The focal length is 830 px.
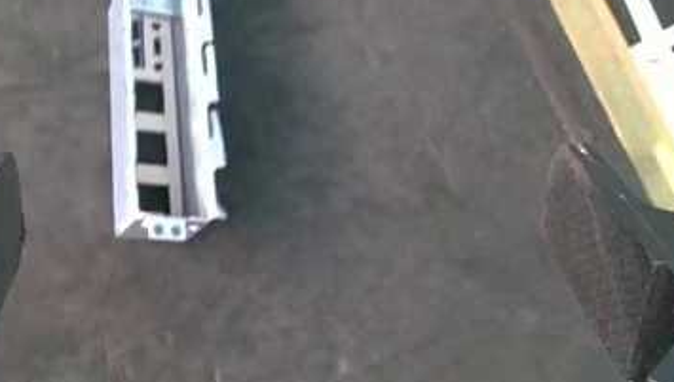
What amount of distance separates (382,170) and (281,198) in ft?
0.192

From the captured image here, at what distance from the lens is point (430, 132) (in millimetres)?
435

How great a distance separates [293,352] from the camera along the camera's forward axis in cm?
37.1

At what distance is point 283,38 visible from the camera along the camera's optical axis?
40.4 centimetres

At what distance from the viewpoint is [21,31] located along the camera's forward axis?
0.342 meters

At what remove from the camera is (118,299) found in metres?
0.337

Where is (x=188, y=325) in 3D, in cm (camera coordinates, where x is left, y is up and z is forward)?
(6.3, -5.7, 35.0)

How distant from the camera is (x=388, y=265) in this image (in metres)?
0.405

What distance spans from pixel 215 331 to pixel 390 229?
0.340 feet

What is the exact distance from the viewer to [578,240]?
0.497 feet

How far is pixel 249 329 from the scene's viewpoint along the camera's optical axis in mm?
363

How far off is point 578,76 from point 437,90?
102mm

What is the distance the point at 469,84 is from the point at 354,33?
0.073m

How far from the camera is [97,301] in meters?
0.333

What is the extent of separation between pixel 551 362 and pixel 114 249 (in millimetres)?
231

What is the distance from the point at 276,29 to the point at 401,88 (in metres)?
0.074

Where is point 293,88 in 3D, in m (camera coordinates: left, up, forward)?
(0.022, 0.050, 0.401)

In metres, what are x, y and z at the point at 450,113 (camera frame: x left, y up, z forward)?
(-0.058, 0.042, 0.445)
